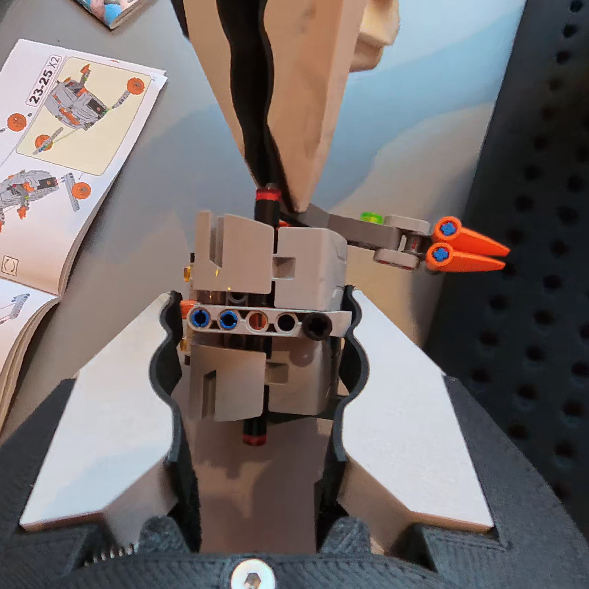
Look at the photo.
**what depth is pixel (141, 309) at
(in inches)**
9.0 inches

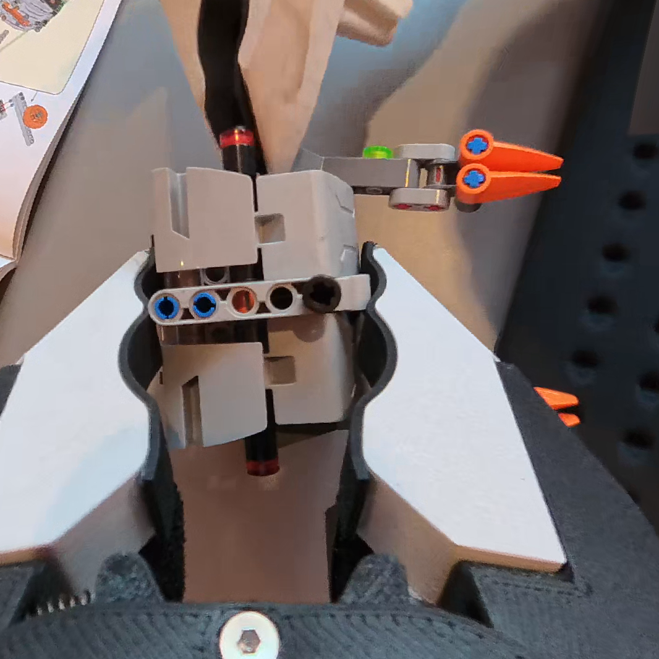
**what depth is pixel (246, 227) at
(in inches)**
4.1 inches

